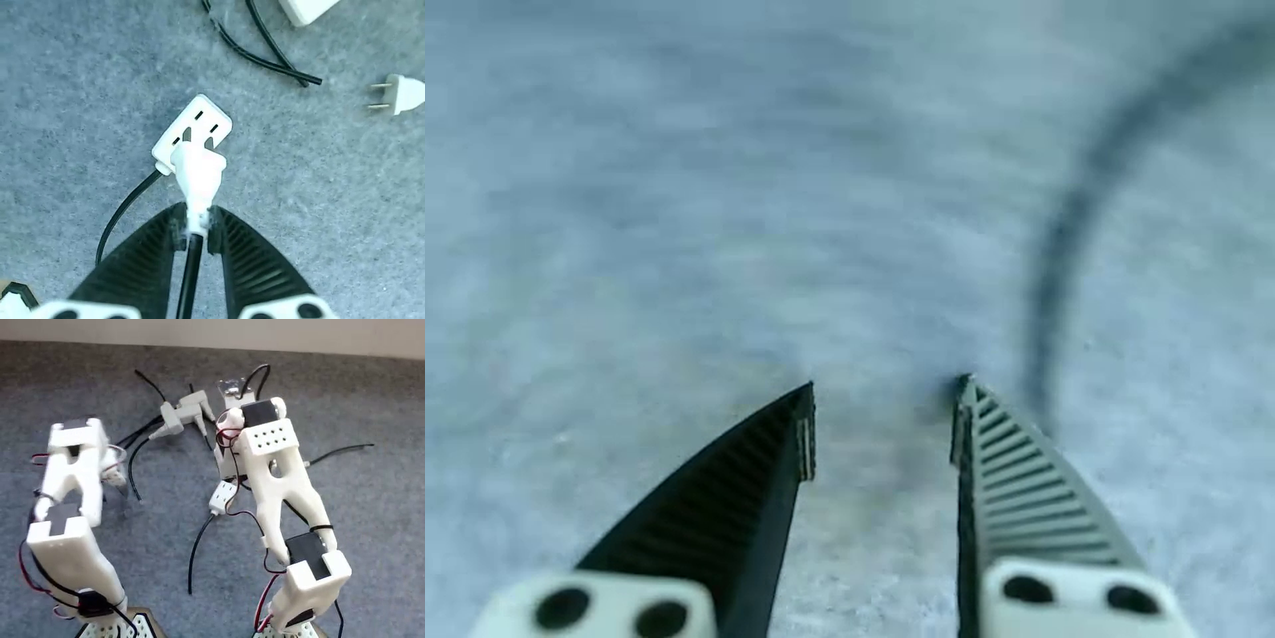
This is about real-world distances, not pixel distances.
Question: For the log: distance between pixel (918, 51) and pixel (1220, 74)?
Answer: About 4.3 cm.

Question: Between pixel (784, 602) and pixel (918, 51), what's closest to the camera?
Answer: Pixel (918, 51).

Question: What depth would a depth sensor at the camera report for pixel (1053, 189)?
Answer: About 9.6 cm.

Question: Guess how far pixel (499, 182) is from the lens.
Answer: About 10.2 cm.

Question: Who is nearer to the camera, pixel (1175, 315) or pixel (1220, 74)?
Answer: Pixel (1220, 74).

